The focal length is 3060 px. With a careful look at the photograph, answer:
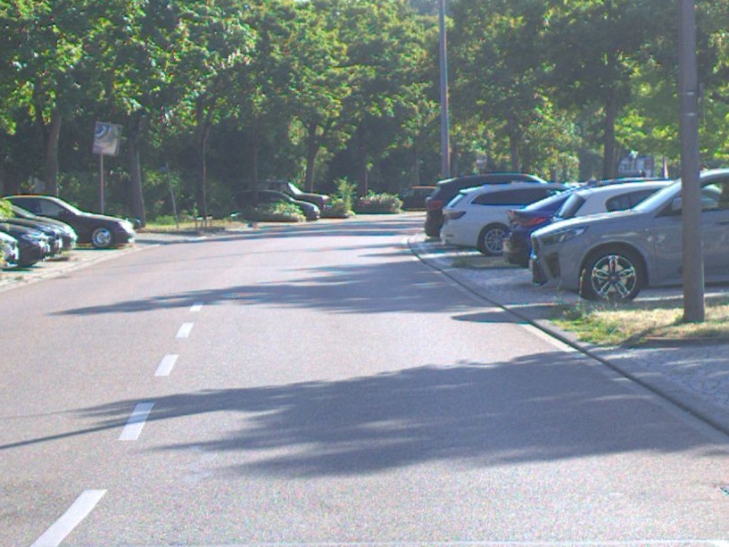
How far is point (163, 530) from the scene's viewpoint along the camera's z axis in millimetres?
14301

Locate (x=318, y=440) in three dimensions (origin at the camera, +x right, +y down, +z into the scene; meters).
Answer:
(-0.29, 1.04, 19.30)

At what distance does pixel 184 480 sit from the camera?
17.0 m

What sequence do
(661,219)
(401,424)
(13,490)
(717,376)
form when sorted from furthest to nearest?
(661,219), (717,376), (401,424), (13,490)

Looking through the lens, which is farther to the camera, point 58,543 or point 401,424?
point 401,424

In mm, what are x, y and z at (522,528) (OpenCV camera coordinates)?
(734, 1178, 14239)

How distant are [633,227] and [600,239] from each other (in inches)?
16.6

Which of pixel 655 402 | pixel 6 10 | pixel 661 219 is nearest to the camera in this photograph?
pixel 655 402

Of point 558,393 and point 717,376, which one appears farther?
point 717,376

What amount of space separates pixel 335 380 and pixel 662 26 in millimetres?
27349

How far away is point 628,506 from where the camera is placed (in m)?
15.3

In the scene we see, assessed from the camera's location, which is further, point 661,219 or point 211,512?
point 661,219

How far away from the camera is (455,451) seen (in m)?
18.5

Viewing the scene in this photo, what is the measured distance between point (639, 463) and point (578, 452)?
72 centimetres

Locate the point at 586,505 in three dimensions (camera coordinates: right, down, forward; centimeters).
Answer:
(111, 116, 1534)

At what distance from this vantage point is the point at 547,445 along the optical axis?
739 inches

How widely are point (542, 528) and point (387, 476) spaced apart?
2815 millimetres

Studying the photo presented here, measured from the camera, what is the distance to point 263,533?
14276mm

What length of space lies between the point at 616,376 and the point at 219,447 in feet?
22.4

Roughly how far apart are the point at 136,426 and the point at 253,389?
342 centimetres

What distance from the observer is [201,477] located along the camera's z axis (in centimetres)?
1705

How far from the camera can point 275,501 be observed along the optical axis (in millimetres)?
15747

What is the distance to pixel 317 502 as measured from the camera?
15.7 m
